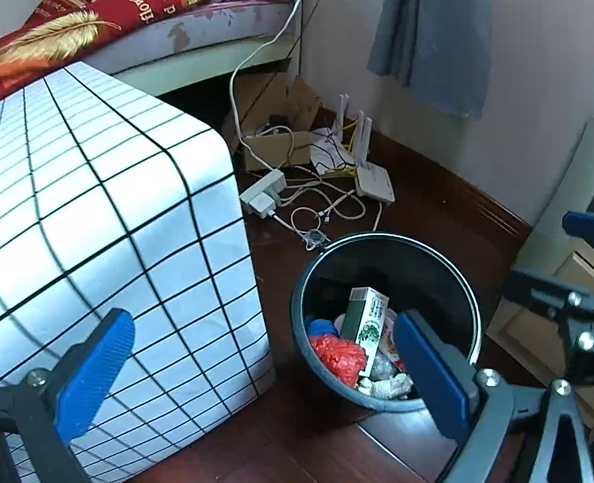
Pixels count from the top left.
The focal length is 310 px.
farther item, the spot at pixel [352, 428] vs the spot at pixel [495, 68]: The spot at pixel [495, 68]
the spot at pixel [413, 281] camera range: 44.3 cm
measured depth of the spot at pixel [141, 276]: 18.7 cm
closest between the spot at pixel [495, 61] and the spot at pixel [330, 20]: The spot at pixel [495, 61]
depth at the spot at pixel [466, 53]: 46.3 cm
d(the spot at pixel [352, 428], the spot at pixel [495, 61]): 84.9 cm
